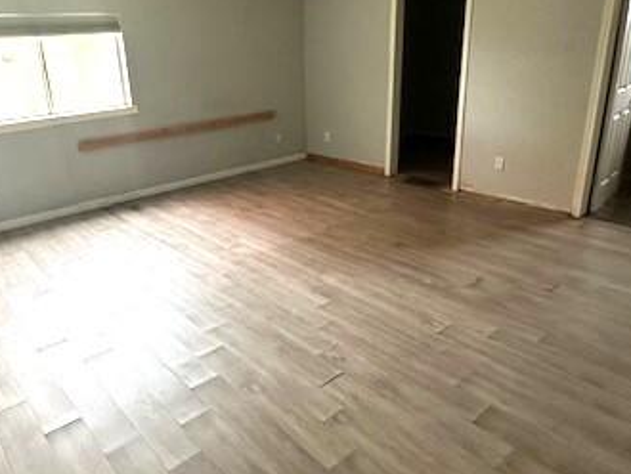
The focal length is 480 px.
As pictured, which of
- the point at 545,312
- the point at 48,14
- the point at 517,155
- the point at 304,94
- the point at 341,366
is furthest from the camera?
the point at 304,94

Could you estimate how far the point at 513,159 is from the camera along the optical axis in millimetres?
4553

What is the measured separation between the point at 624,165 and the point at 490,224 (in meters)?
2.41

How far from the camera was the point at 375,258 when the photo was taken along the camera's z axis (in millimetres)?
3550

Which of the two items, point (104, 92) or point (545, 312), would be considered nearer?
point (545, 312)

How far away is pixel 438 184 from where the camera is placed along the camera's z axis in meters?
5.24

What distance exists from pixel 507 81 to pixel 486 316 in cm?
250

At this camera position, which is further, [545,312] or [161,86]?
[161,86]

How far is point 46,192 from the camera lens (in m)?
4.21

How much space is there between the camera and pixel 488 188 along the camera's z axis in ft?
15.8

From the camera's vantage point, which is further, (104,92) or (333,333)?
(104,92)

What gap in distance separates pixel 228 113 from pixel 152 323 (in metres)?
3.31

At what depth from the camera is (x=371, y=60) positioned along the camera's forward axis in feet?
17.4

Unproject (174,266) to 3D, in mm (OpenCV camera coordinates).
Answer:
(-1059, 203, 3440)

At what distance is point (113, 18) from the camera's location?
4214mm

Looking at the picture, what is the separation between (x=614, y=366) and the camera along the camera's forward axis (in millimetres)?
2500

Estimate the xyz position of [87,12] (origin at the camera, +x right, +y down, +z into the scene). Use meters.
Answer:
(-2.12, -2.08, 4.03)

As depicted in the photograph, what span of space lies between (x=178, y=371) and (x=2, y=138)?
2926 mm

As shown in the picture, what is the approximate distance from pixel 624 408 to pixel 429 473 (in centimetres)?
95

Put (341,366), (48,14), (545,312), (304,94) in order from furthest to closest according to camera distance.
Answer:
(304,94), (48,14), (545,312), (341,366)

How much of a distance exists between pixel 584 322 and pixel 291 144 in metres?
4.20

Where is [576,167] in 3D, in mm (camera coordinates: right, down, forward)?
(2117, -609, 4207)

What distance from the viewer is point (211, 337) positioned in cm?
264
